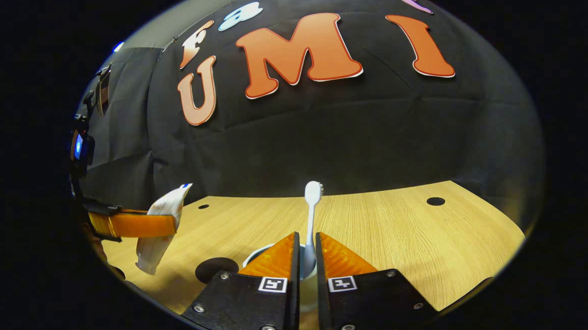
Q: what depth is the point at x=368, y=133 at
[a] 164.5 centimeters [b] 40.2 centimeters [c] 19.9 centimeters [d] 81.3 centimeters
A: [b] 40.2 centimeters
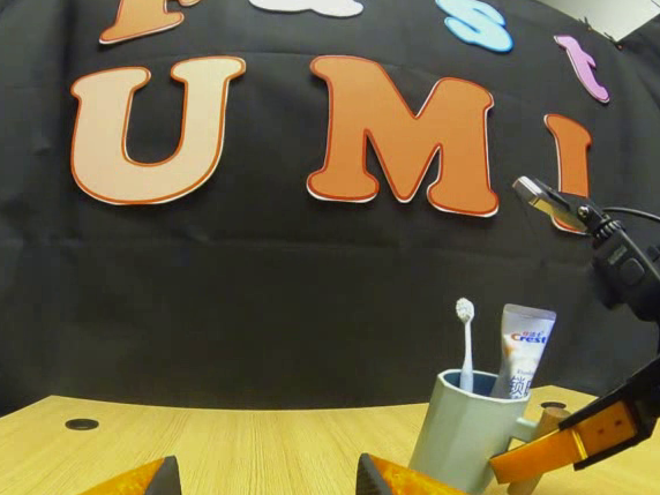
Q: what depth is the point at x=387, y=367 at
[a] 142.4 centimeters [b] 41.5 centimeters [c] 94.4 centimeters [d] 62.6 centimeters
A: [d] 62.6 centimeters
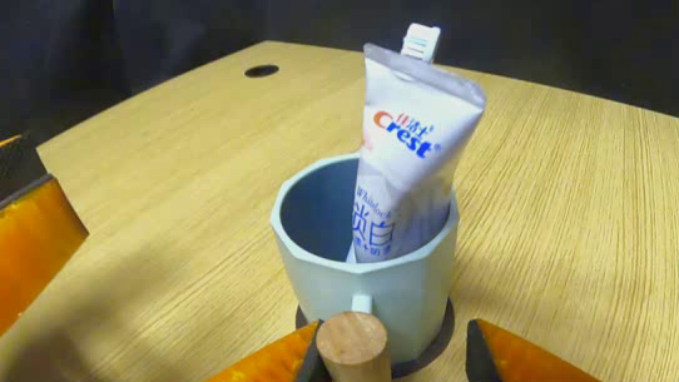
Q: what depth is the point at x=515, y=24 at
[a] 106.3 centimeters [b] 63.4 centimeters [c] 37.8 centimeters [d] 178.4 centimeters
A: [c] 37.8 centimeters
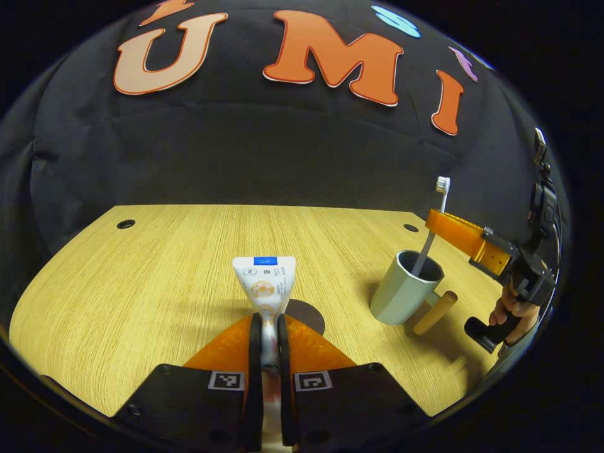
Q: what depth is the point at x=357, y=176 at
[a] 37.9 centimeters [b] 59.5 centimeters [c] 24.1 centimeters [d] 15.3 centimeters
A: [b] 59.5 centimeters
